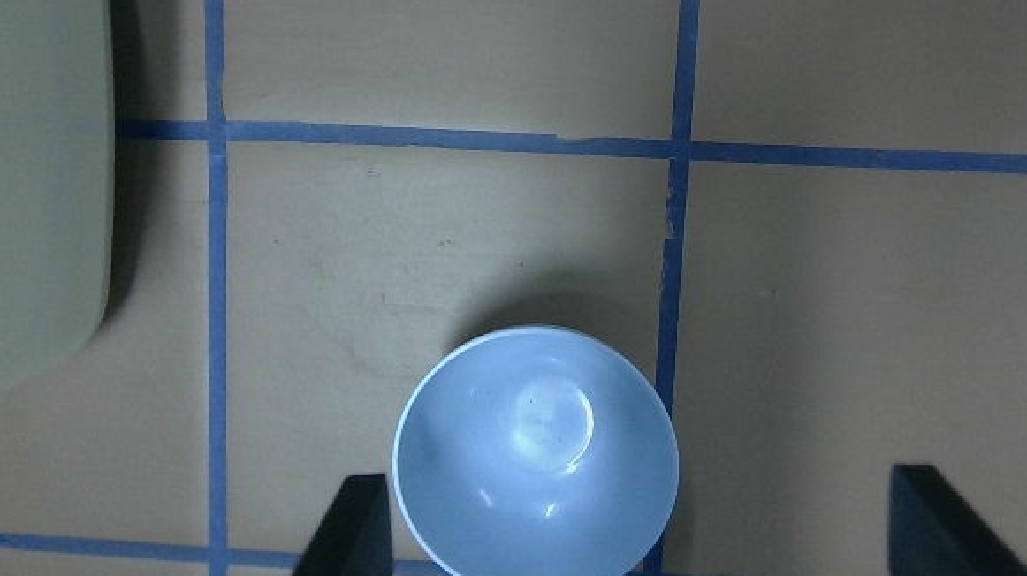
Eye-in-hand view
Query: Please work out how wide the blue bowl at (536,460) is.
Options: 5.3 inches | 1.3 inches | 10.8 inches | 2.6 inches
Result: 5.3 inches
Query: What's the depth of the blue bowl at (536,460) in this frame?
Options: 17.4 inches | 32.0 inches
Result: 17.4 inches
